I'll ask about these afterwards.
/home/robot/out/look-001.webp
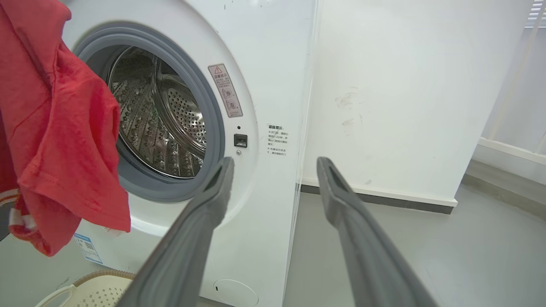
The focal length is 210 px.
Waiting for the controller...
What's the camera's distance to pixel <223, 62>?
308 mm
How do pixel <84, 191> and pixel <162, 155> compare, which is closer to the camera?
pixel <84, 191>
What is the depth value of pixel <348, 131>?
882 mm
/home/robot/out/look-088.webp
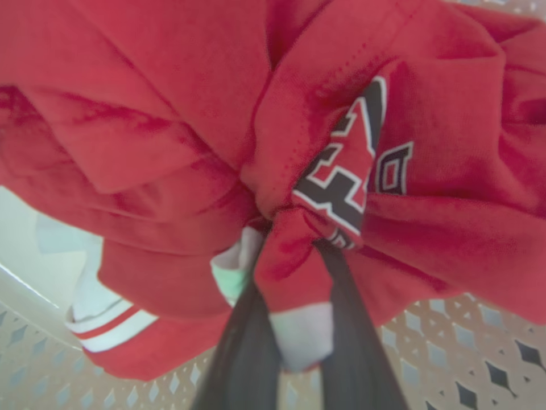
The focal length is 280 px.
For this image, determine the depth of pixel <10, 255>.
163 mm
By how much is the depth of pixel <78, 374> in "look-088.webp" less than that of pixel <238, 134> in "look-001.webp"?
187 mm
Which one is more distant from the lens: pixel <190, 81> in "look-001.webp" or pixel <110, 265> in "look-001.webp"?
pixel <110, 265> in "look-001.webp"
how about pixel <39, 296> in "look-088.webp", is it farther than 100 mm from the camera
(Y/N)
Y
